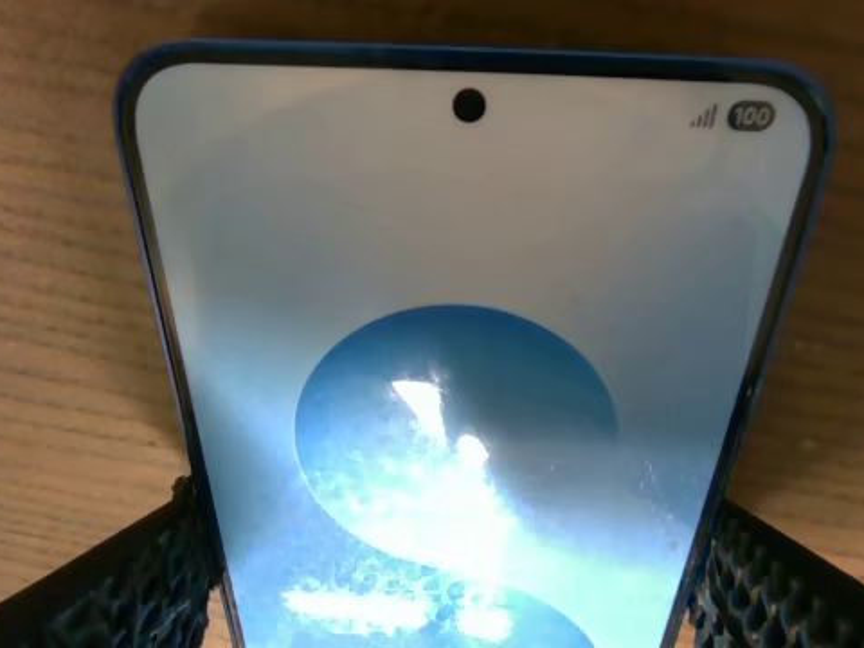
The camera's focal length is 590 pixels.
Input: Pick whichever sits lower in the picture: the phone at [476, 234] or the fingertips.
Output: The fingertips.
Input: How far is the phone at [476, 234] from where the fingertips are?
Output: Around 5.2 cm.
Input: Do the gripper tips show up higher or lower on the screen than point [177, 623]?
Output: Higher.
